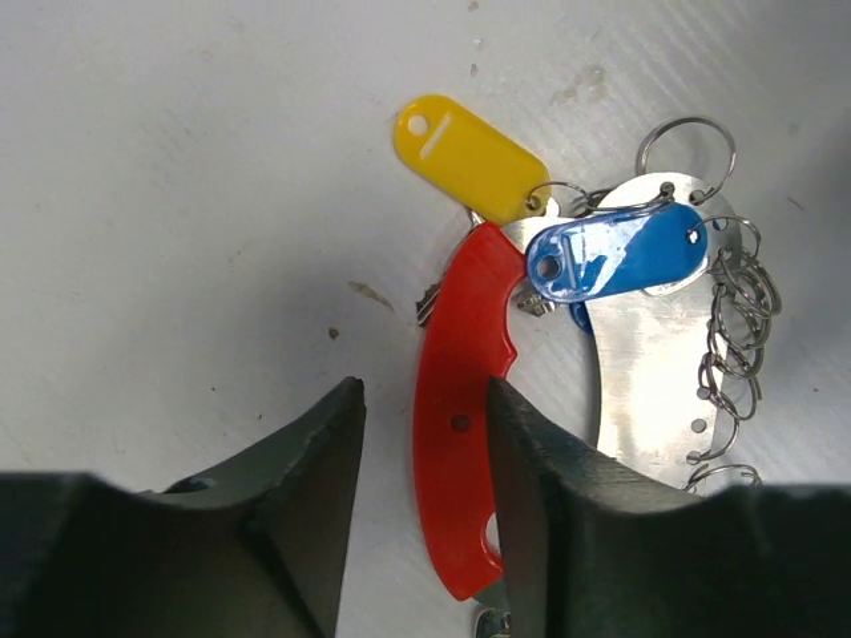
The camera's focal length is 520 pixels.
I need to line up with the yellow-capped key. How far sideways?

right by 0.2 inches

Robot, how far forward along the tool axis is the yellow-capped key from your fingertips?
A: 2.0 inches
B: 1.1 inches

A

